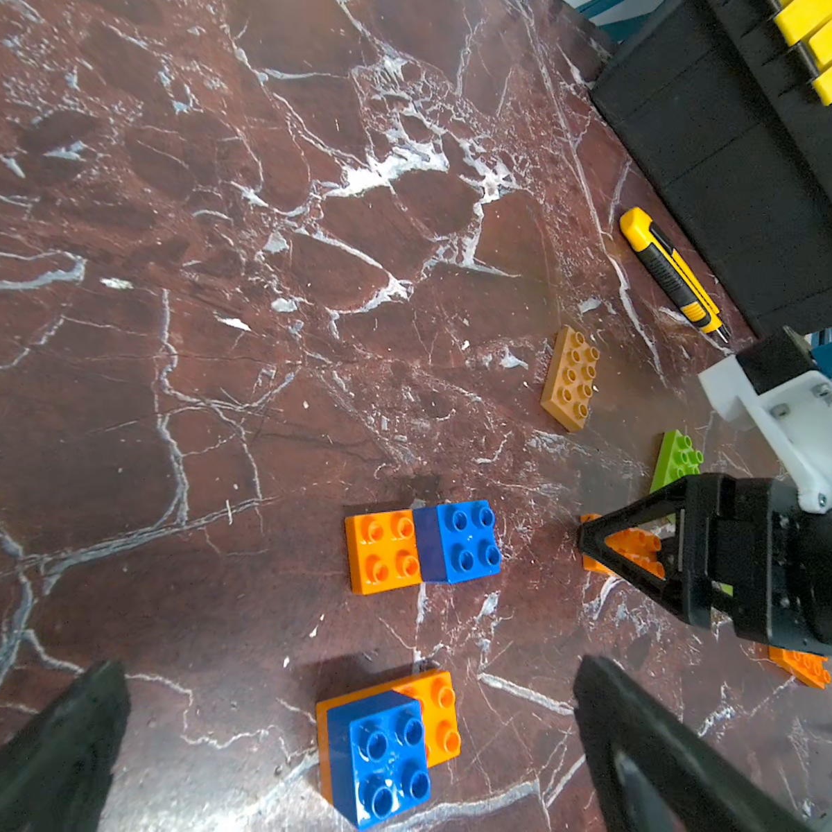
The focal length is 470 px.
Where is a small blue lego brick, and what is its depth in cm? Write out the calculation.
Location: (376, 729)
Edge pixels: (330, 765), (426, 754)
Size in pixels = √((426 − 330)² + (765 − 754)²) = 97 px
Real size ≈ 3.6 cm
Depth = focal length × real size / size in pixels = 470 × 3.6 / 97 = 17.4 cm
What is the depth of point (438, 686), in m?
0.205
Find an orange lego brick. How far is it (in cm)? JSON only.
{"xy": [380, 535], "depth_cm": 20.8}
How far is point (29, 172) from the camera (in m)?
0.185
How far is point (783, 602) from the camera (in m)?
0.200
